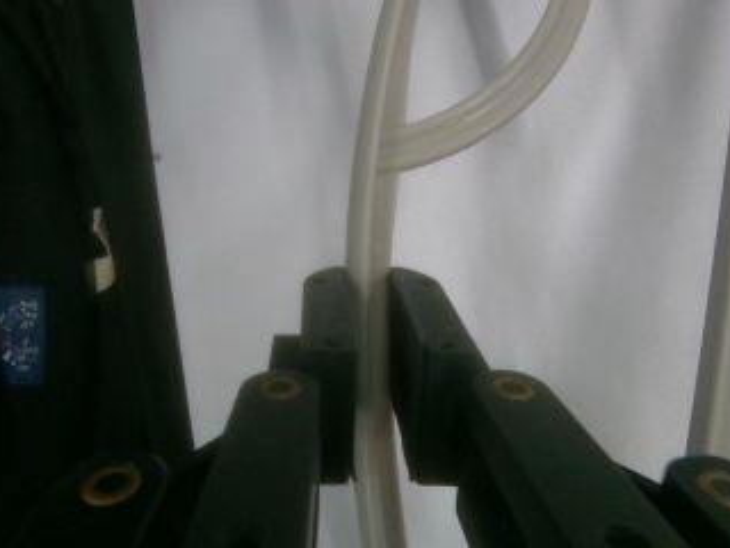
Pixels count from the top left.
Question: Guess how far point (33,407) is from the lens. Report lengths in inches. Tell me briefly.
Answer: 10 inches.

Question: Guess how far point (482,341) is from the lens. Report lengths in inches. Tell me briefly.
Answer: 7 inches.

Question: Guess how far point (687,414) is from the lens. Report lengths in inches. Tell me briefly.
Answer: 6 inches.

